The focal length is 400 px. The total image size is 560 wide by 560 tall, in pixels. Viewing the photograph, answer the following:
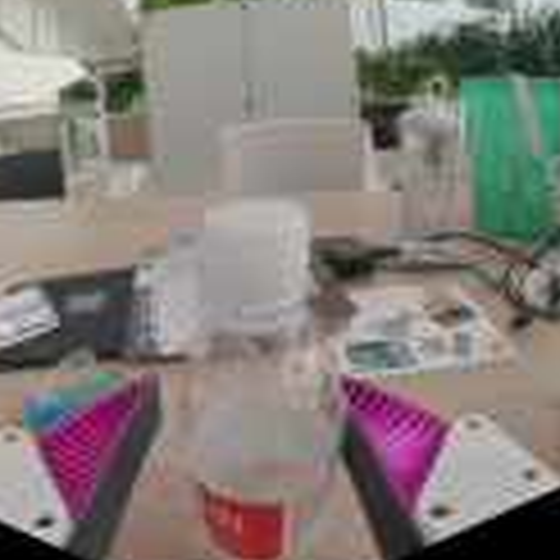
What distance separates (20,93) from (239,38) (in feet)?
9.212

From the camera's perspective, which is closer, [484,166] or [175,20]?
[484,166]

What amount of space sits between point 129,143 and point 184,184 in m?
0.544

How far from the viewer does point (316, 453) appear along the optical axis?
11.4 centimetres

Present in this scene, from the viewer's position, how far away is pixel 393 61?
248.4cm

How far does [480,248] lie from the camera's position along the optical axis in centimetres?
54.3

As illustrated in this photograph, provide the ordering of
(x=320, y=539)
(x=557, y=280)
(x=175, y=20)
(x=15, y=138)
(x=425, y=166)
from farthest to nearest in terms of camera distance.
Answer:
(x=15, y=138) → (x=175, y=20) → (x=425, y=166) → (x=557, y=280) → (x=320, y=539)

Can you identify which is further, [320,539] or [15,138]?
[15,138]

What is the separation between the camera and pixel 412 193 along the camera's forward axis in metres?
0.539

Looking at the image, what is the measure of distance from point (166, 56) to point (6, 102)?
7.150 ft

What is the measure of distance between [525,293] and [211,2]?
289.2 centimetres

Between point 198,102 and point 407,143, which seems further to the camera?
point 198,102

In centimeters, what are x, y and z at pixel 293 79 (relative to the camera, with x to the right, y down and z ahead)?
(11.6, -137.0, 250.0)

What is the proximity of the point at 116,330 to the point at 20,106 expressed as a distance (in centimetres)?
443.9

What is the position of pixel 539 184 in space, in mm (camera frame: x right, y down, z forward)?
(411, -131, 510)

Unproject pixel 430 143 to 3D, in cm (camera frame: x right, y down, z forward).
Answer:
(20.6, -17.6, 48.7)

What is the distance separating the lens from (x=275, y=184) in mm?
976

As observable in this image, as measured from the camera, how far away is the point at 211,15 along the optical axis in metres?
2.300

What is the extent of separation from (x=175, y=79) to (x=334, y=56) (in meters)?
1.146

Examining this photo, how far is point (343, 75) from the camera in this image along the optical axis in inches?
97.69

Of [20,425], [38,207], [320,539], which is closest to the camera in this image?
[320,539]

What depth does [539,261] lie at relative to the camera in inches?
18.78

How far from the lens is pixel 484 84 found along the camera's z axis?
496 mm
